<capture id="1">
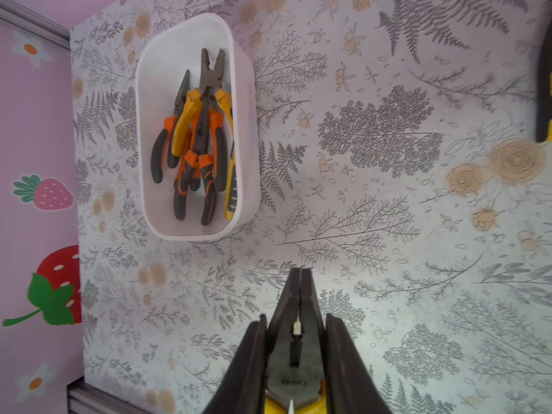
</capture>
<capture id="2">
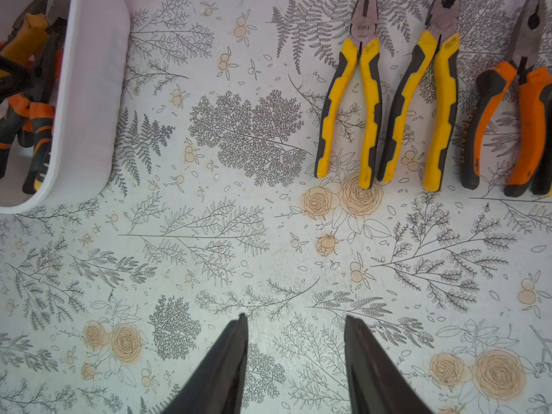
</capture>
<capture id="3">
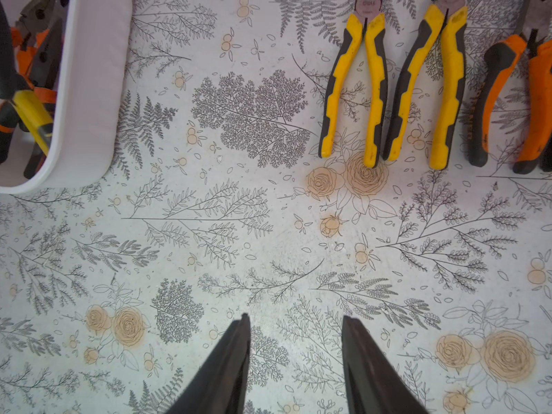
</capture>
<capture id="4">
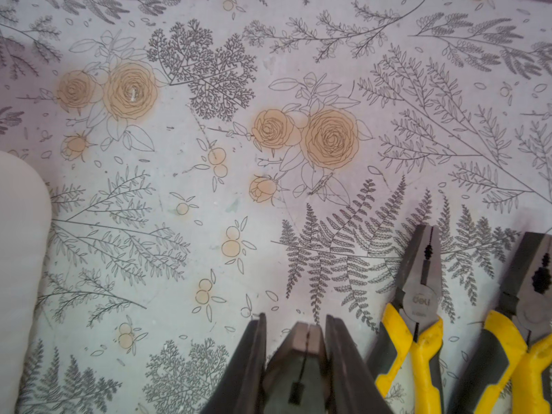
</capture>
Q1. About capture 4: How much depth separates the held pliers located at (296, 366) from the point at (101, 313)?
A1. 10.7 centimeters

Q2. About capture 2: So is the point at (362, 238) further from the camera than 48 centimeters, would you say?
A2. No

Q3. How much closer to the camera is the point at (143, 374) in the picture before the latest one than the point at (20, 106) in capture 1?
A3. 24.3 centimeters

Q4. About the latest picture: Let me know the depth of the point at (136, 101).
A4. 17.7 centimeters

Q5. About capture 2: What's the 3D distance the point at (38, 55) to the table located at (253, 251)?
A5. 29.7 centimeters

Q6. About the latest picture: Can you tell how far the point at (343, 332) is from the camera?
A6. 7.4 centimeters

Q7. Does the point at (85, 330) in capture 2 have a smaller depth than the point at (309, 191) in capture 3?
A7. No

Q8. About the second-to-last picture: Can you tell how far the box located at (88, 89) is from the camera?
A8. 22.6 centimeters

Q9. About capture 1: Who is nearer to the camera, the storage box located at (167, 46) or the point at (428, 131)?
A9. The point at (428, 131)

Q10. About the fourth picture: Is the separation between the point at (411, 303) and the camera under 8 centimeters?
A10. No

